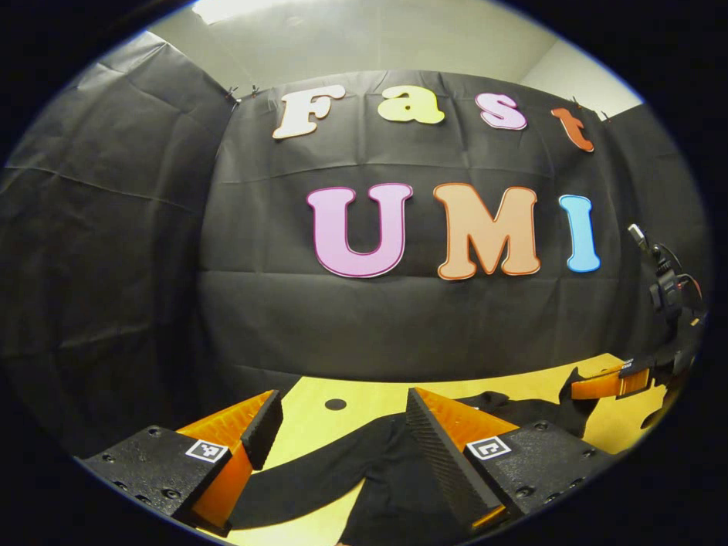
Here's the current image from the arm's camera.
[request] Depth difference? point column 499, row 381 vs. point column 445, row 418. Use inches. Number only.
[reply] 18.1
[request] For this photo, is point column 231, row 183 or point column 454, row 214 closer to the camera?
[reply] point column 454, row 214
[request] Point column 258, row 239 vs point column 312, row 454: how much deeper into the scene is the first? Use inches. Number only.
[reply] 16.7
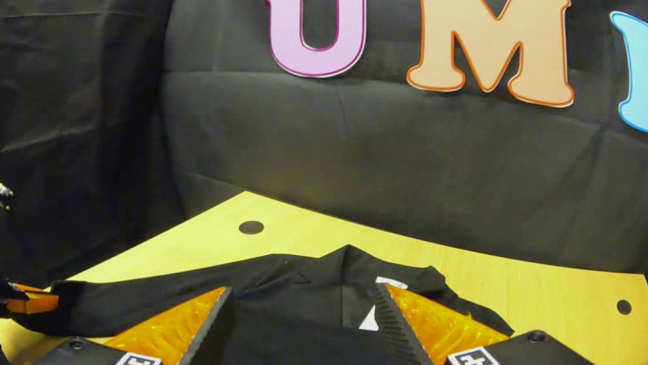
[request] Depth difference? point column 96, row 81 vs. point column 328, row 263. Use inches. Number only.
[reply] 6.0
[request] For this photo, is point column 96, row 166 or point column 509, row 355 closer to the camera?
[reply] point column 509, row 355
